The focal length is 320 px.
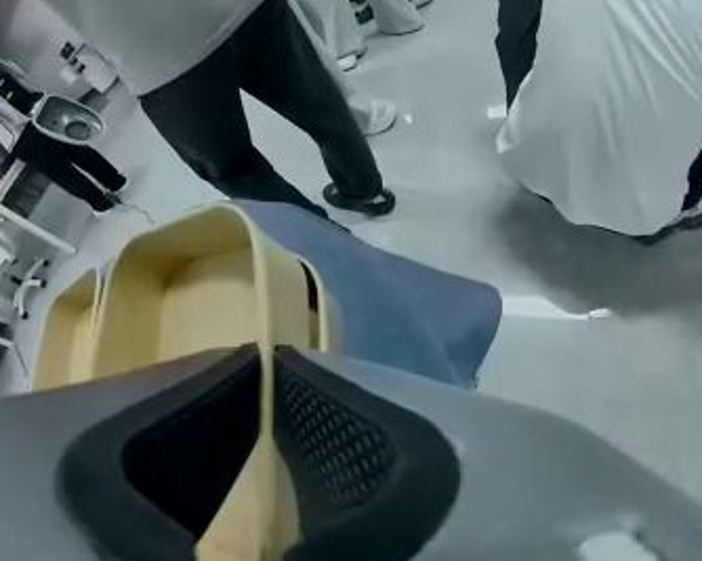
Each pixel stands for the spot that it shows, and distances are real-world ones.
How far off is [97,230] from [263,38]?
2082 mm

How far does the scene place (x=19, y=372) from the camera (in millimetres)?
1546

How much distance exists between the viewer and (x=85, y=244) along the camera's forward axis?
1.76m

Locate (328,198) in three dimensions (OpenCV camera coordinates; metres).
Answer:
(-0.069, -0.271, 1.048)

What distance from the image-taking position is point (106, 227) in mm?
1714

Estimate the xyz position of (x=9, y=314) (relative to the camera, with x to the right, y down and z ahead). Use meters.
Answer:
(-2.965, 0.541, 1.913)

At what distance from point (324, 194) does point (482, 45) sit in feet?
2.91

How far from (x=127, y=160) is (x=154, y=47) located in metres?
2.28

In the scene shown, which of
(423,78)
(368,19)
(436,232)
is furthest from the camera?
(368,19)

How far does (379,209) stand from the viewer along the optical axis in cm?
97.5

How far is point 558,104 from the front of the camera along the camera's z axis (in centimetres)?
43.2

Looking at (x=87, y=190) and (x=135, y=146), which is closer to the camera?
(x=87, y=190)

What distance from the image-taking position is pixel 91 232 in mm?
1795

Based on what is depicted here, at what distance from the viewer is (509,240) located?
81.3 cm

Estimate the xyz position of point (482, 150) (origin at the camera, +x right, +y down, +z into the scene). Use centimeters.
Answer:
(41.7, -37.4, 92.4)

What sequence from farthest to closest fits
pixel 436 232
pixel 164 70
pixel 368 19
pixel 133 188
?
pixel 133 188
pixel 368 19
pixel 436 232
pixel 164 70

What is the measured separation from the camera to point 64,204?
226.6 centimetres

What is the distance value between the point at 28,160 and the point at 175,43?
1.86m

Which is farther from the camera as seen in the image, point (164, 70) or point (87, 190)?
point (87, 190)

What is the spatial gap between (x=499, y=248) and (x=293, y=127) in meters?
1.03

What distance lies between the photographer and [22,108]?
1.00m

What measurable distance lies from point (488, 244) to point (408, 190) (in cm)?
29.9

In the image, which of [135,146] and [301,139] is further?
[135,146]
